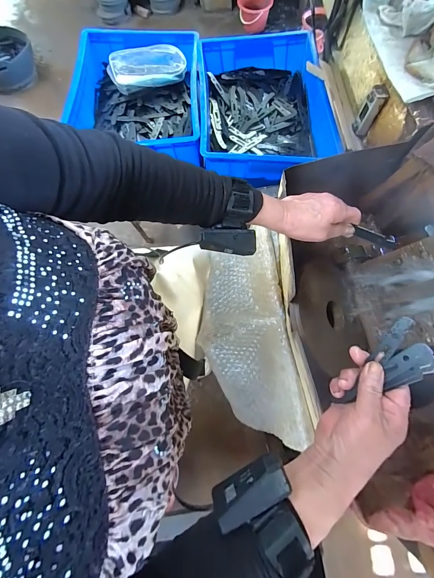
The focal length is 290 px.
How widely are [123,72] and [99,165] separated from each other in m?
0.609

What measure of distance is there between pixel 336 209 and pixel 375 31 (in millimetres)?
391

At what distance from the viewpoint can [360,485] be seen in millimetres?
309

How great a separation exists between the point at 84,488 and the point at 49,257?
13.6cm

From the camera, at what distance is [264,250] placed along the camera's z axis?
543mm

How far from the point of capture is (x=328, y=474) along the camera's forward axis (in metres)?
0.312

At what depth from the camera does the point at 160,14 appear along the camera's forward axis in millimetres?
1568

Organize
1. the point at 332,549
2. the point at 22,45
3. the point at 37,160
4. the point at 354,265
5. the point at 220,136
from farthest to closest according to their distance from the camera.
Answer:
the point at 22,45 > the point at 332,549 > the point at 220,136 > the point at 354,265 > the point at 37,160

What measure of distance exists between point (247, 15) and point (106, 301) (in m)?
2.115

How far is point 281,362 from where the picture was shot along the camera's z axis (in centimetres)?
51.2

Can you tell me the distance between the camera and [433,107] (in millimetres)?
394

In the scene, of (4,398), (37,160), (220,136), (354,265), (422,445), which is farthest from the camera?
(220,136)

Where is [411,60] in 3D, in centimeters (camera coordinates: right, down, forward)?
(33.1, -38.9, 39.2)

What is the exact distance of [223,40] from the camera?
62.7 centimetres

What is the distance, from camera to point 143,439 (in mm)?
221

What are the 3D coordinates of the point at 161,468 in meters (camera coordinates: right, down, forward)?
(-0.036, 0.114, 0.233)

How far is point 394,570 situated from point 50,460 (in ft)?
4.397

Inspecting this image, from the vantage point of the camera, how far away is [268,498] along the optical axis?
0.981ft

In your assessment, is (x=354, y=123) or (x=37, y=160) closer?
(x=37, y=160)

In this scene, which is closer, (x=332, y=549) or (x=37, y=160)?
(x=37, y=160)

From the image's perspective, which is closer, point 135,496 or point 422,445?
point 135,496

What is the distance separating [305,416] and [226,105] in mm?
710

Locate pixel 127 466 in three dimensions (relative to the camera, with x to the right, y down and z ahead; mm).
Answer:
(-54, 103, 214)
